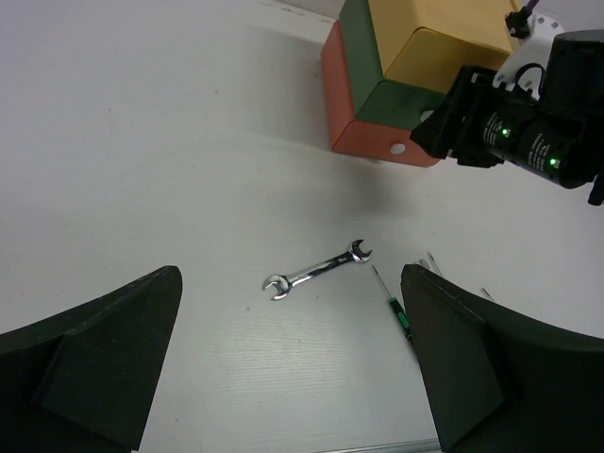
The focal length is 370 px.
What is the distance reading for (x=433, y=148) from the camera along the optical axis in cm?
40.2

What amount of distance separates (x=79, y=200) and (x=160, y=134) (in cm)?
12.1

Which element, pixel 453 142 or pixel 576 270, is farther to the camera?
pixel 576 270

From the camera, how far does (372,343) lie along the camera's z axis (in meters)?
0.433

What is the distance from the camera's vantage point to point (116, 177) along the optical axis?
0.402 metres

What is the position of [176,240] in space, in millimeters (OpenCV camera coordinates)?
(-138, 9, 399)

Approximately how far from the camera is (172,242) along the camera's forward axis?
1.299 feet

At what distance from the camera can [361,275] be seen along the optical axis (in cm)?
46.5

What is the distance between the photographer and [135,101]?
44.7 centimetres

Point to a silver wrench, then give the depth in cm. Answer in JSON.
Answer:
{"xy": [317, 270], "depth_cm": 44.3}

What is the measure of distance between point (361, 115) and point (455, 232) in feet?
0.757

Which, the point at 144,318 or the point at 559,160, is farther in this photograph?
the point at 559,160

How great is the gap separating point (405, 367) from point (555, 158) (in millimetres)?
276

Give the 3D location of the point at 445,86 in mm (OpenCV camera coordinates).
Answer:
(165, -169, 426)

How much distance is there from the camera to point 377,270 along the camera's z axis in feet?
1.560

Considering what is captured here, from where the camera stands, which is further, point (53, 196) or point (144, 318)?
point (53, 196)

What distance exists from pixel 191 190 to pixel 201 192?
1.2 cm

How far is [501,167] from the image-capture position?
25.68 inches
